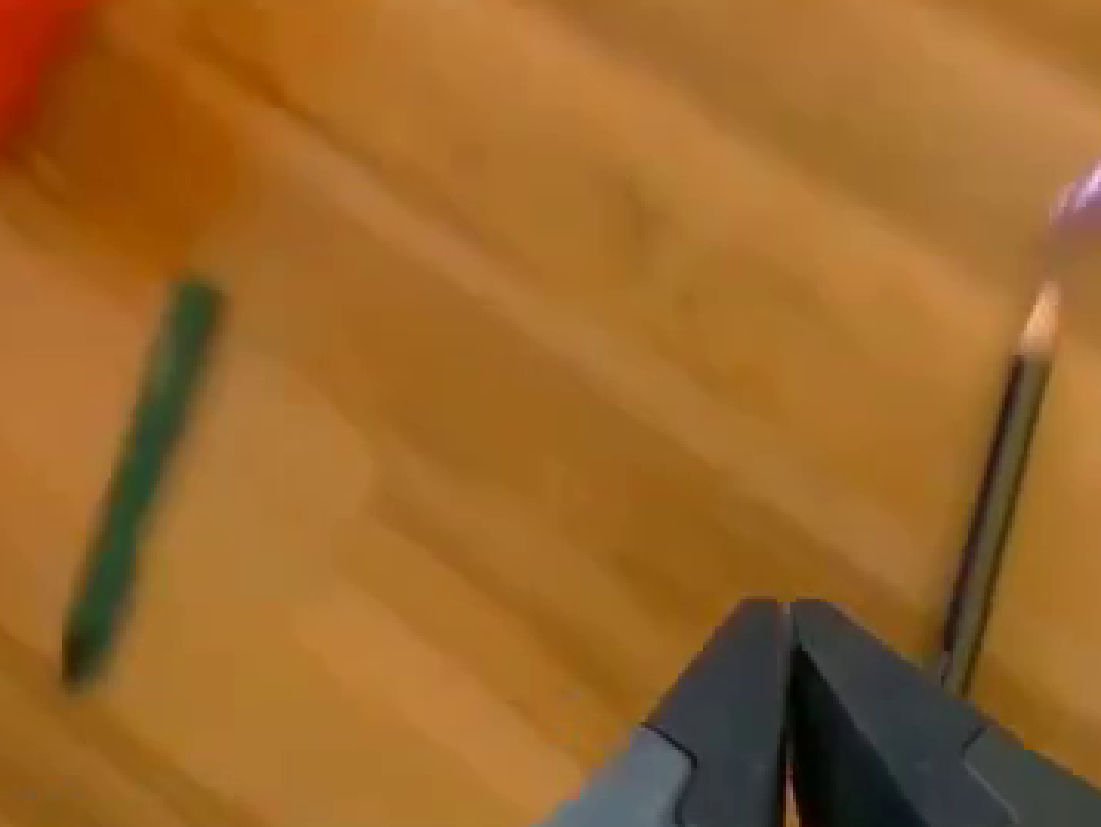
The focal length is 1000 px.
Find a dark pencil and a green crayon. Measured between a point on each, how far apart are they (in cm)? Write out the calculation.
Dark pencil: pixel (988, 513), depth ≈ 19.1 cm
Green crayon: pixel (140, 467), depth ≈ 20.9 cm
Offset across the image ≈ 17.3 cm
Depth offset = 20.9 − 19.1 = 1.8 cm
Straight-line distance = √(offset across the image² + depth offset²) = √(17.3² + 1.8²) = 17.4 cm
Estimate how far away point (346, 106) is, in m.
0.211
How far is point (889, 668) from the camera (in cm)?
8.6
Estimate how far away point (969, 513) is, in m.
0.192
